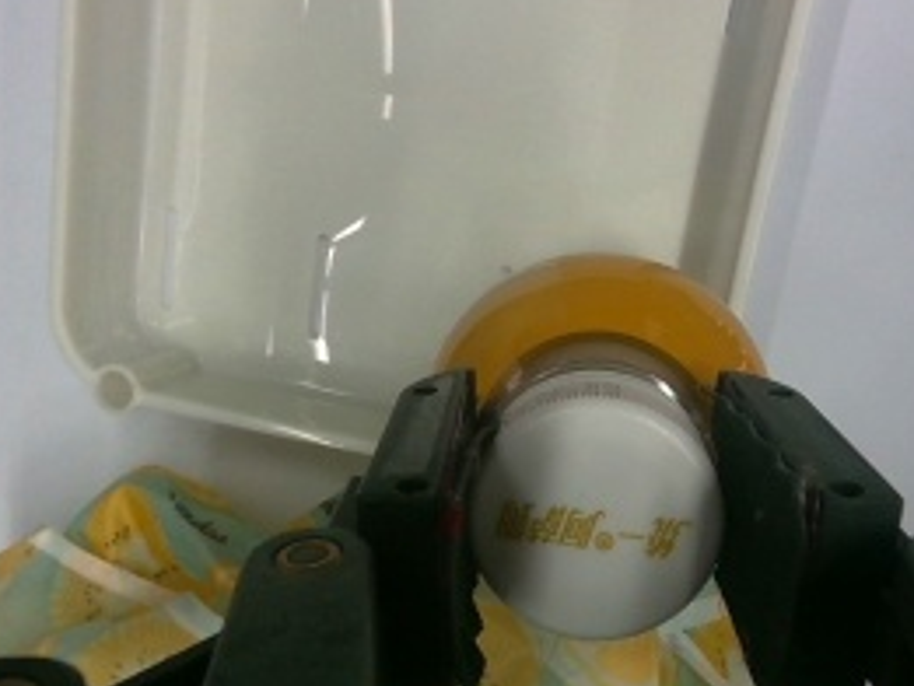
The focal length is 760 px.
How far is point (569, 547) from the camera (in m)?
0.092
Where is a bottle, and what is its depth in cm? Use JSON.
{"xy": [600, 341], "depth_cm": 12.1}
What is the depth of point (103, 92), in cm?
22.6
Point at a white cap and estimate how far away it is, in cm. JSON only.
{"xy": [593, 530], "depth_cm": 9.1}
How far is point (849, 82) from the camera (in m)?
0.232
